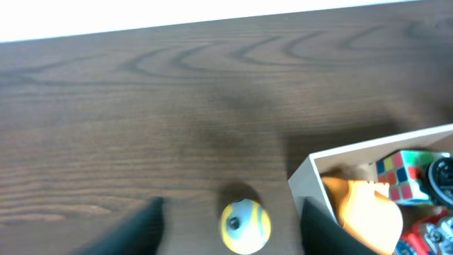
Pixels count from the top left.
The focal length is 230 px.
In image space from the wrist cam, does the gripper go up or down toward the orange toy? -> Down.
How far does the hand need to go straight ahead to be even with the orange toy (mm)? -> 93 mm.
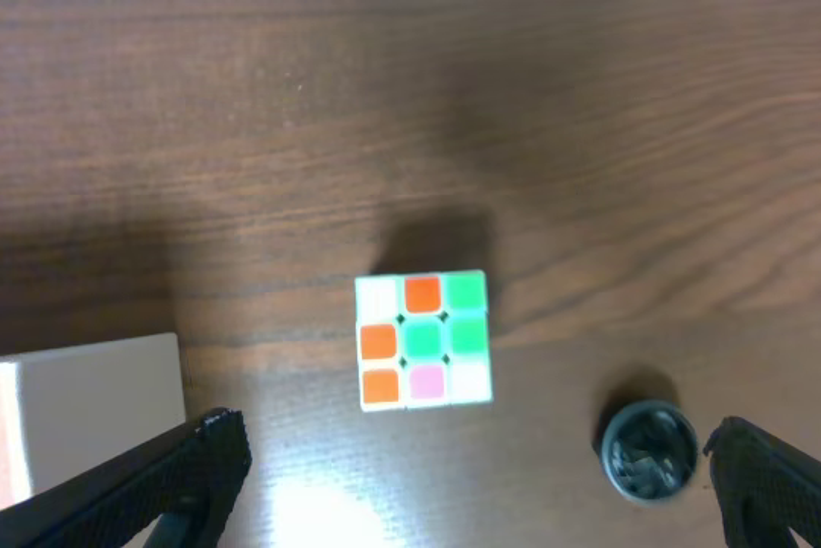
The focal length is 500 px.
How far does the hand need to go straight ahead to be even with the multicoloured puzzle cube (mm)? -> 114 mm.
